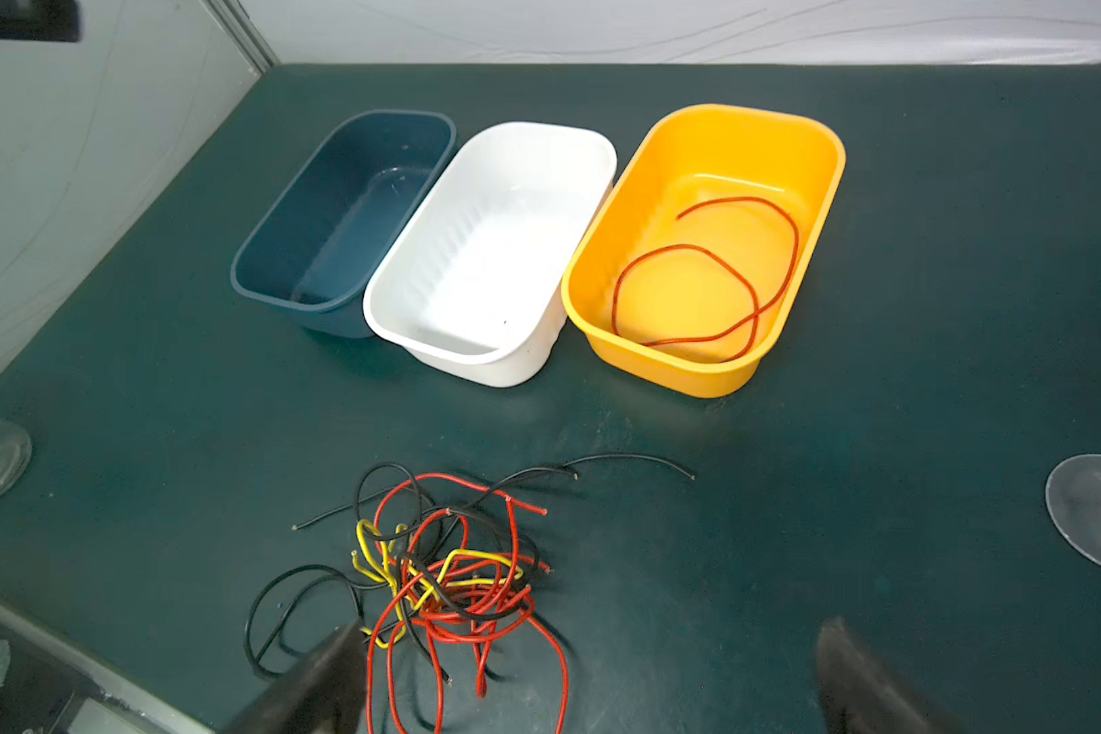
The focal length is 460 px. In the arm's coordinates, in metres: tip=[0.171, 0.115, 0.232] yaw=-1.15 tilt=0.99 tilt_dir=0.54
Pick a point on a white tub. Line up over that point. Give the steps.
White tub: at (462, 291)
Where the gripper would land: (652, 655)
Error right in the picture ≈ -0.163 m
Error up in the picture ≈ 0.296 m
Picture right, in the arm's axes = (cos(yaw), sin(yaw)) = (cos(-1.15), sin(-1.15)) = (0.408, -0.913)
Picture up, in the arm's axes = (-sin(yaw), cos(yaw)) = (0.913, 0.408)
Move = error right × picture right + error up × picture up = -0.163 × (0.408, -0.913) + 0.296 × (0.913, 0.408) = (0.204, 0.270) m
New position = tip + move = (0.171, 0.115) + (0.204, 0.270) = (0.375, 0.385) m
Distance to move = √(0.204² + 0.270²) = 0.338 m
Lined up before moving (within 0.02 m)? 0.338 ≥ 0.02, so no
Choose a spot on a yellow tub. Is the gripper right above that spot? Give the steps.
Yellow tub: at (719, 151)
Where the gripper would land: (652, 655)
Error right in the picture ≈ 0.094 m
Error up in the picture ≈ 0.386 m
Picture right, in the arm's axes = (cos(yaw), sin(yaw)) = (cos(-1.15), sin(-1.15)) = (0.408, -0.913)
Picture up, in the arm's axes = (-sin(yaw), cos(yaw)) = (0.913, 0.408)
Move = error right × picture right + error up × picture up = 0.094 × (0.408, -0.913) + 0.386 × (0.913, 0.408) = (0.391, 0.072) m
New position = tip + move = (0.171, 0.115) + (0.391, 0.072) = (0.562, 0.187) m
Distance to move = √(0.391² + 0.072²) = 0.398 m
Lined up (within 0.02 m)? 0.398 ≥ 0.02, so no
